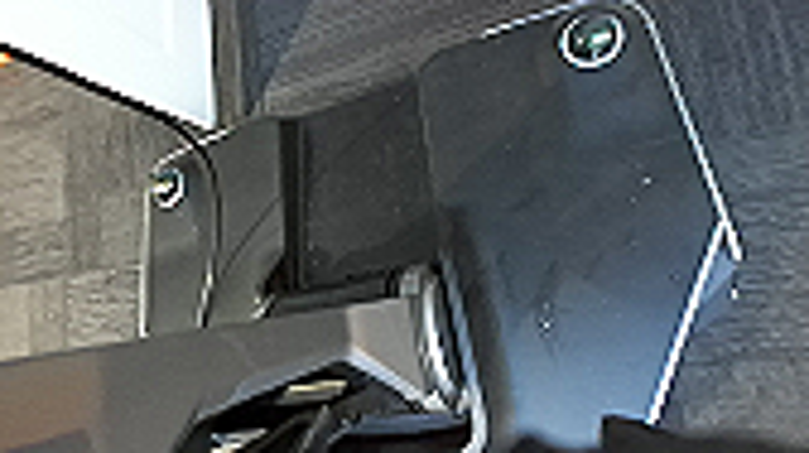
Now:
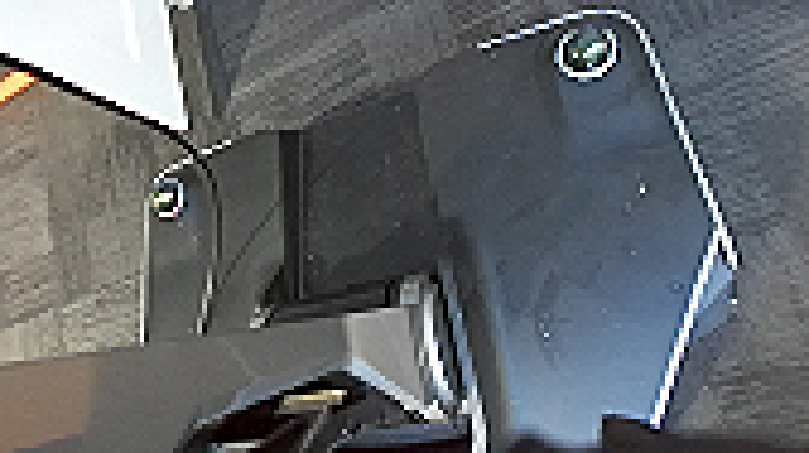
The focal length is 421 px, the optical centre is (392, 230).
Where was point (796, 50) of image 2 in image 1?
out of view
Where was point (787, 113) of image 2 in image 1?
out of view
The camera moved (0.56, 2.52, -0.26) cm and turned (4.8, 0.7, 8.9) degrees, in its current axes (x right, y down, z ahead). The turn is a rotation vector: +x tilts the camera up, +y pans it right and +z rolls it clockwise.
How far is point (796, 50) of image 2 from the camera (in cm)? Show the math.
Same point in image 1: out of view, so can't triangulate
Estimated depth: about 48.5 cm
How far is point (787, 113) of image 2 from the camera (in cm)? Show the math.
Same point in image 1: out of view, so can't triangulate
Estimated depth: about 48.3 cm
